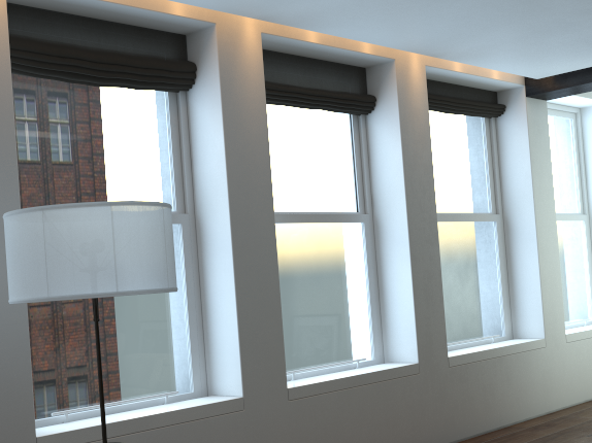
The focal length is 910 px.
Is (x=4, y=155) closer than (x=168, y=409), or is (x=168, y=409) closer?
(x=4, y=155)

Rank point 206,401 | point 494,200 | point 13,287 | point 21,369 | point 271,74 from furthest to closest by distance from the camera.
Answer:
point 494,200
point 271,74
point 206,401
point 21,369
point 13,287

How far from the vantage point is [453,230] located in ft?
26.4

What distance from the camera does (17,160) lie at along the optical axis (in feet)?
15.1

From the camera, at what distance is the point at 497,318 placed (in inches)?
332

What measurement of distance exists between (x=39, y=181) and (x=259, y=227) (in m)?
1.43

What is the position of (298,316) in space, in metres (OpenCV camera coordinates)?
(0.02, 0.68, 6.50)

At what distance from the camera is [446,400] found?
7141 mm

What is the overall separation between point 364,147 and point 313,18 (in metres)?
1.66

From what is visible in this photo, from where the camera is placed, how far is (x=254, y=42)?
19.6ft

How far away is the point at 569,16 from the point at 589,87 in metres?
2.17

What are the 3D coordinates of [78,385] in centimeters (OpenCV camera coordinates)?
(-123, 93, 512)

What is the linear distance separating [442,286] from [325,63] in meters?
2.23

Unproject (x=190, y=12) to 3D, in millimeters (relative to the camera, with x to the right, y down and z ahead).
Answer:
(-642, -1262, 5581)

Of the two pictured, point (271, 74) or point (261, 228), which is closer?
point (261, 228)

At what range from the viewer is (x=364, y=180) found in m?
7.22

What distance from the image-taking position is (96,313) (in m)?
3.80

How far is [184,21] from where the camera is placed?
5.61m

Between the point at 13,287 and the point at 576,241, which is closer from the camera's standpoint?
the point at 13,287

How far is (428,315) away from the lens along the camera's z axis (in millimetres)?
7077

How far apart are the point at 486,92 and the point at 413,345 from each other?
2.81 m

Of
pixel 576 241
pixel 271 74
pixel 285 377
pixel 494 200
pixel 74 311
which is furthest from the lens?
pixel 576 241

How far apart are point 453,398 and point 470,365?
366mm
